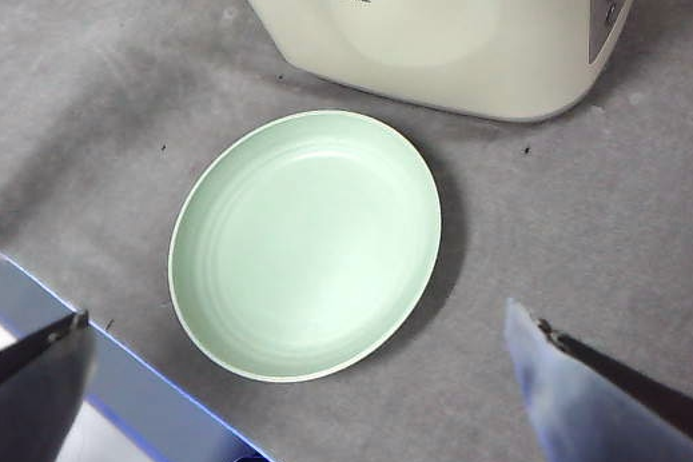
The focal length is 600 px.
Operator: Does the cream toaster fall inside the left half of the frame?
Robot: No.
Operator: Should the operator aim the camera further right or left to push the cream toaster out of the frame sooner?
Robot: Left.
